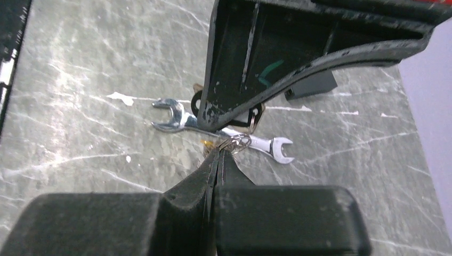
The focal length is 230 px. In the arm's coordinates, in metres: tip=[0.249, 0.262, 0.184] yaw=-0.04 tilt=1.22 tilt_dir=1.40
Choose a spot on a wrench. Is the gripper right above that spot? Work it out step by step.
Wrench: pixel (184, 121)
Where the gripper would land: (182, 181)
Gap right in the image ≈ -0.004 m
Gap up in the image ≈ 0.083 m
Image right, in the arm's axes = (cos(yaw), sin(yaw)) = (cos(-0.04), sin(-0.04)) = (0.999, -0.040)
Image up, in the arm's axes = (-sin(yaw), cos(yaw)) = (0.040, 0.999)
Move = gap right * image right + gap up * image up = -0.004 * (0.999, -0.040) + 0.083 * (0.040, 0.999) = (-0.001, 0.083) m
New position = tip + move = (0.249, 0.262) + (-0.001, 0.083) = (0.248, 0.345) m
Length of the move = sqrt((-0.001)^2 + 0.083^2) = 0.083 m
Lined up (within 0.02 m)? 0.083 >= 0.02, so no
